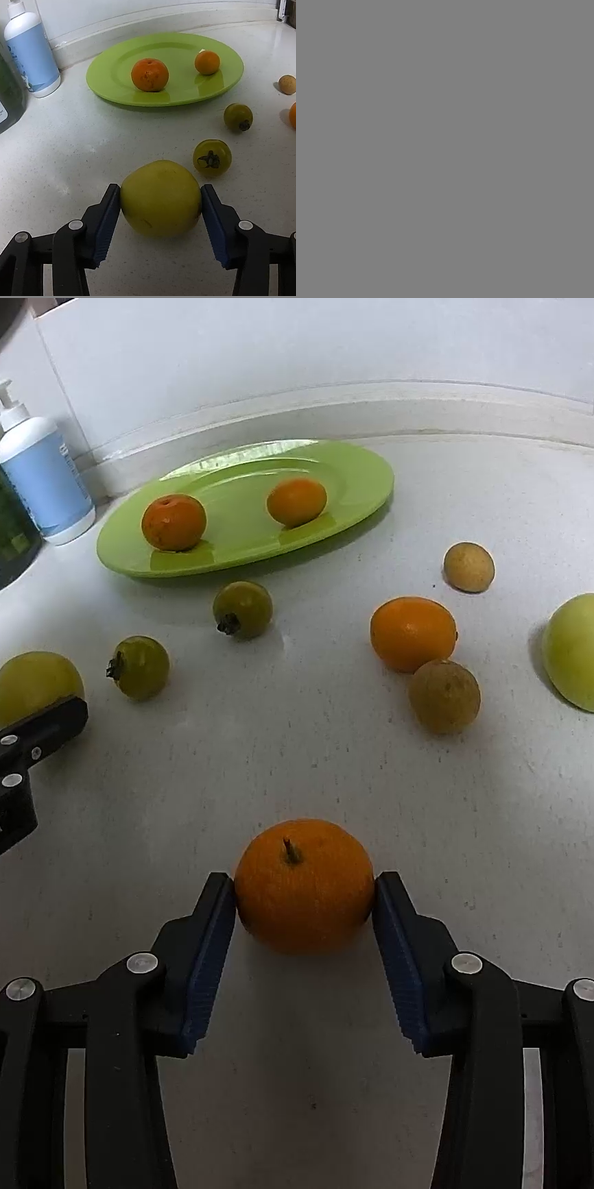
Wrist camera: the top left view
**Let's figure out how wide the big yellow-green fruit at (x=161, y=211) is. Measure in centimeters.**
4.5cm

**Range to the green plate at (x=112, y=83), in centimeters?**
23.0cm

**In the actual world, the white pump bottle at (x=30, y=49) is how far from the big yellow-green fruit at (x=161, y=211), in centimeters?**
26.1cm

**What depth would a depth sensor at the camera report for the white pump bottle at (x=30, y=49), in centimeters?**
19.9cm

